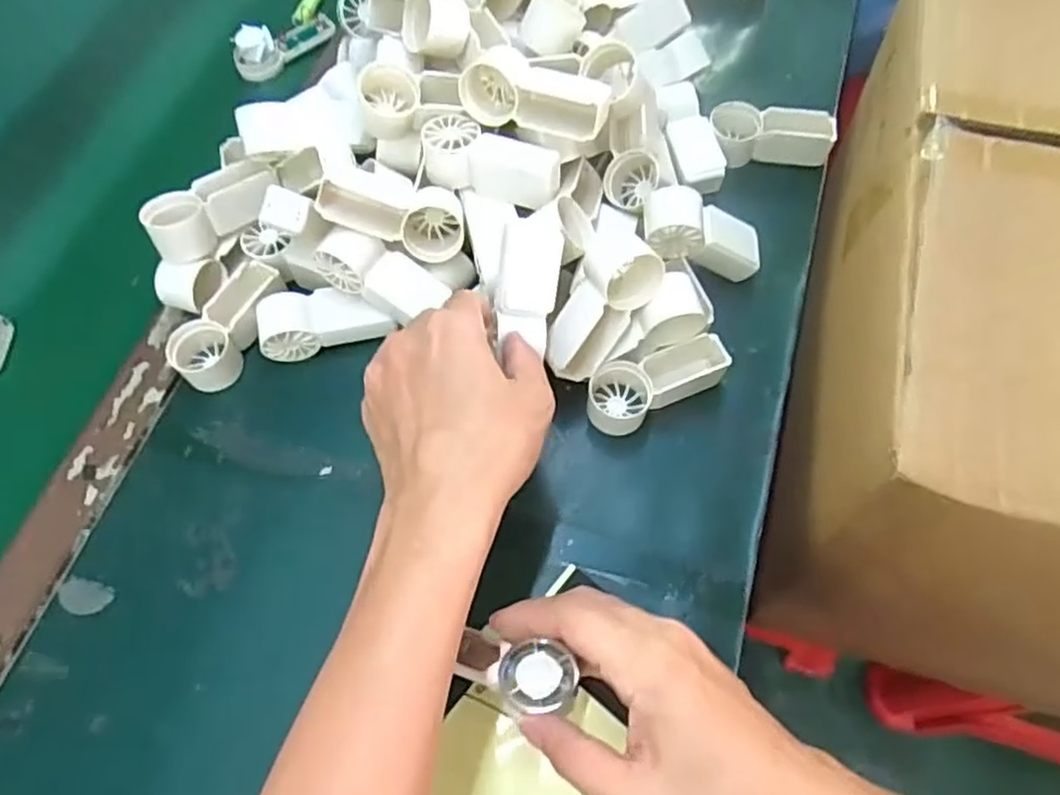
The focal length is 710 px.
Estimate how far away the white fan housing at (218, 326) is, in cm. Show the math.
Endpoints: (182, 378), (282, 278)
Physical span ≈ 9.8 cm
Apparent span = √((282 − 182)² + (378 − 278)²) = 141 px
Distance from the camera = focal length × physical span / apparent span = 710 × 9.8 / 141 = 49.3 cm
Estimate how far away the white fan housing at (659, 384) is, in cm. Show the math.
Endpoints: (587, 416), (720, 340)
Physical span ≈ 9.9 cm
Apparent span = √((720 − 587)² + (416 − 340)²) = 153 px
Distance from the camera = focal length × physical span / apparent span = 710 × 9.9 / 153 = 45.9 cm
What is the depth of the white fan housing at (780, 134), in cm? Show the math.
Endpoints: (715, 135), (837, 134)
Physical span ≈ 9.5 cm
Apparent span = √((837 − 715)² + (135 − 134)²) = 122 px
Distance from the camera = focal length × physical span / apparent span = 710 × 9.5 / 122 = 55.3 cm
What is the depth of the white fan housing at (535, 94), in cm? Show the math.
Endpoints: (461, 73), (602, 127)
Physical span ≈ 9.8 cm
Apparent span = √((602 − 461)² + (127 − 73)²) = 151 px
Distance from the camera = focal length × physical span / apparent span = 710 × 9.8 / 151 = 46.1 cm
